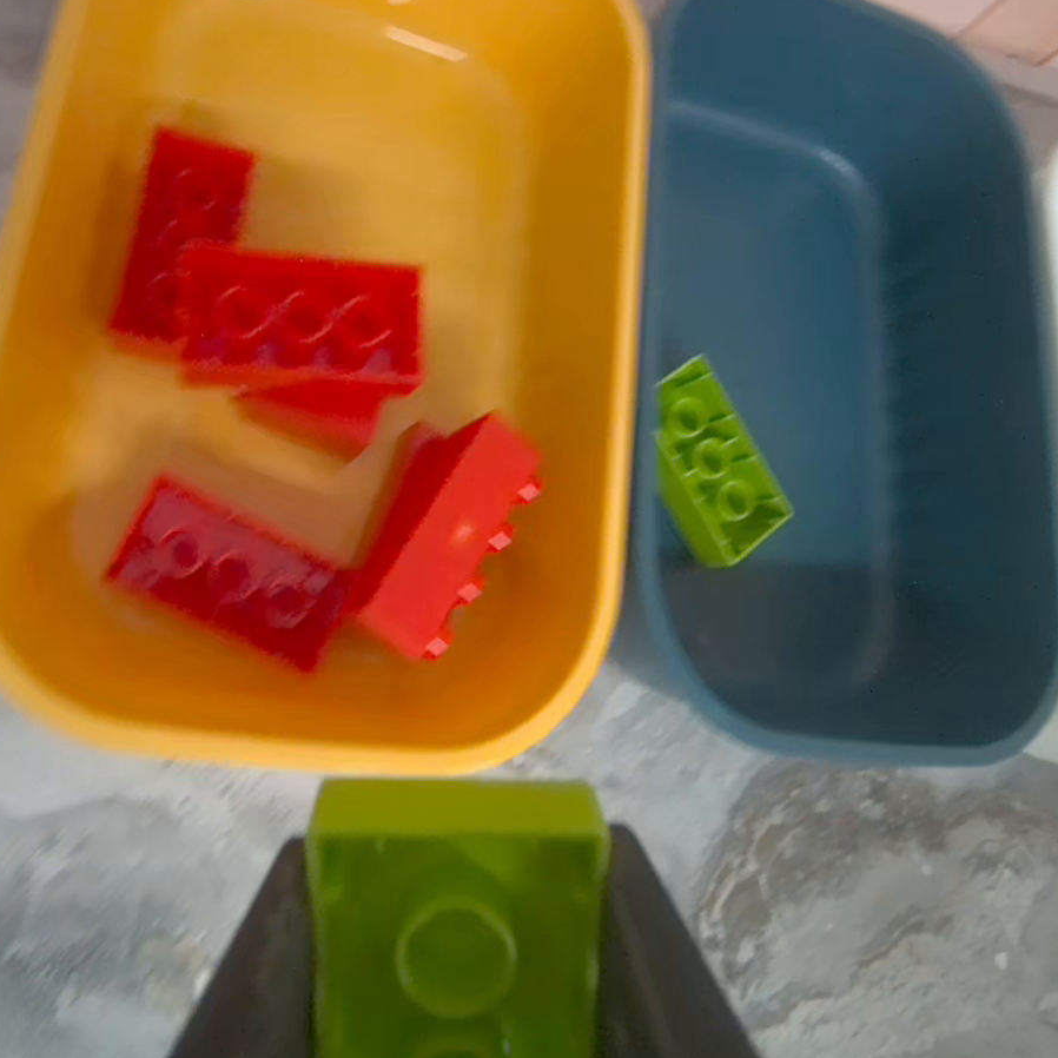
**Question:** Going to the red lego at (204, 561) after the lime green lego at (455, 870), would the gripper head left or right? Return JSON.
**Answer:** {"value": "left"}

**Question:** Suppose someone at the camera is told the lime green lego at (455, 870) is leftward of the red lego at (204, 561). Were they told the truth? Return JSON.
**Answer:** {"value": "no"}

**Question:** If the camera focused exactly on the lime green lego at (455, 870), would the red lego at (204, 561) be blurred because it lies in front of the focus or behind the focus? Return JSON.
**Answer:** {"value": "behind the focus"}

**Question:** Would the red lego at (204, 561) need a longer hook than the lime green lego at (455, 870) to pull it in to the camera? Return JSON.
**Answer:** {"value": "yes"}

